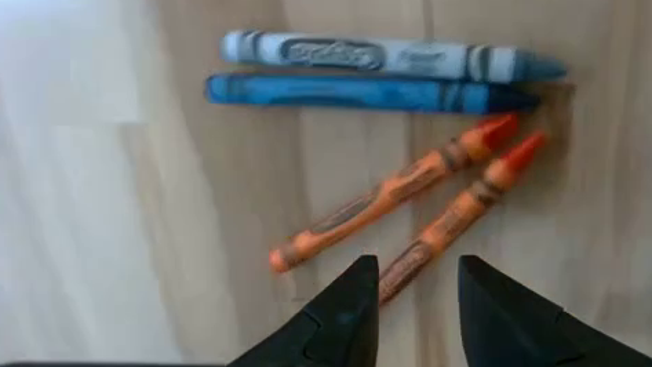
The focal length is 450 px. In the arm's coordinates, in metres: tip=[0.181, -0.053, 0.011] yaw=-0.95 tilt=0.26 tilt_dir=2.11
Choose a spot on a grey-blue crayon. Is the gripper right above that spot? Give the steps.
Grey-blue crayon: at (393, 55)
Where the gripper would land: (436, 245)
Gap right in the picture ≈ -0.012 m
Gap up in the picture ≈ 0.052 m
Picture right, in the arm's axes = (cos(yaw), sin(yaw)) = (cos(-0.95), sin(-0.95)) = (0.582, -0.813)
Picture up, in the arm's axes = (-sin(yaw), cos(yaw)) = (0.813, 0.582)
Move = gap right × picture right + gap up × picture up = -0.012 × (0.582, -0.813) + 0.052 × (0.813, 0.582) = (0.035, 0.040) m
Goal = tip + move = (0.181, -0.053) + (0.035, 0.040) = (0.216, -0.013) m
Length of the move = √(0.035² + 0.040²) = 0.053 m
Lined up (within 0.02 m)? 0.053 ≥ 0.02, so no
